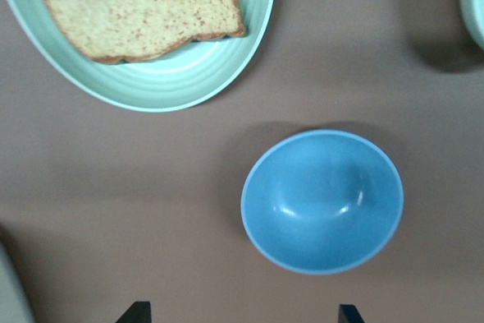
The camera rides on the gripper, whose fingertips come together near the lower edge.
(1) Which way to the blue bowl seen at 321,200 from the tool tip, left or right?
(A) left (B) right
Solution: (B)
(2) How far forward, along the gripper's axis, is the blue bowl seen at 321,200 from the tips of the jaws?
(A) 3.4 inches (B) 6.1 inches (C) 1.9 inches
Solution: (B)
